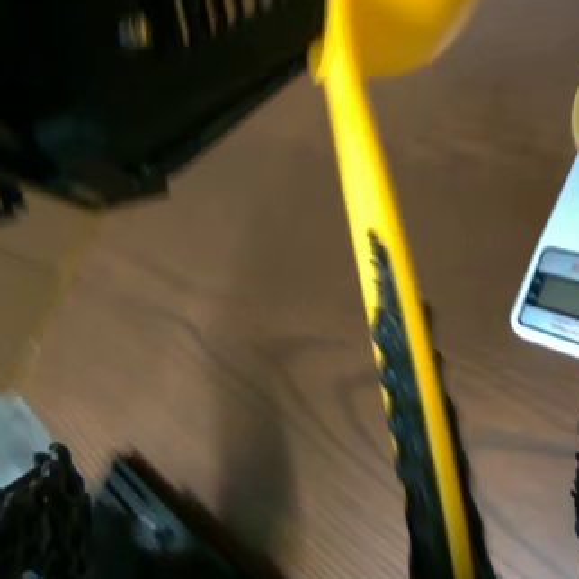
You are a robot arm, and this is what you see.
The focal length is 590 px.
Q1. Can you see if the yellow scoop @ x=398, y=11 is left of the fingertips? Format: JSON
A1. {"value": false}

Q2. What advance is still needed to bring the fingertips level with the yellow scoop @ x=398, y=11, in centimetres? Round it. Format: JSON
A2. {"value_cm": 4}

